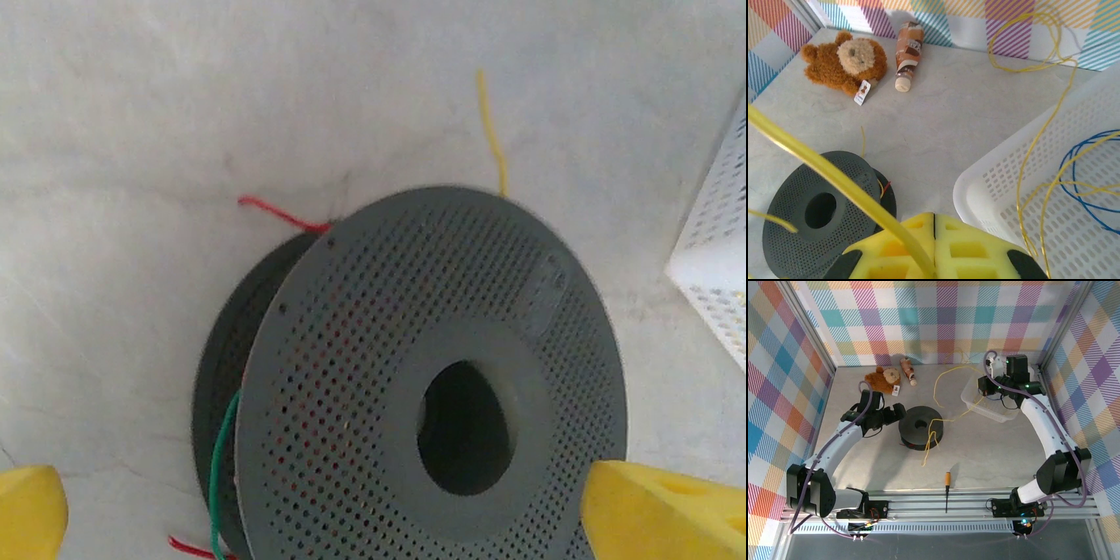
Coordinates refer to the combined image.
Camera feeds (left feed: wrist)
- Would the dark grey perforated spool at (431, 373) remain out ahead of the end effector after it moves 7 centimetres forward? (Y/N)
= Y
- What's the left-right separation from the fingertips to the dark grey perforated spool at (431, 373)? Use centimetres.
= right 4.3
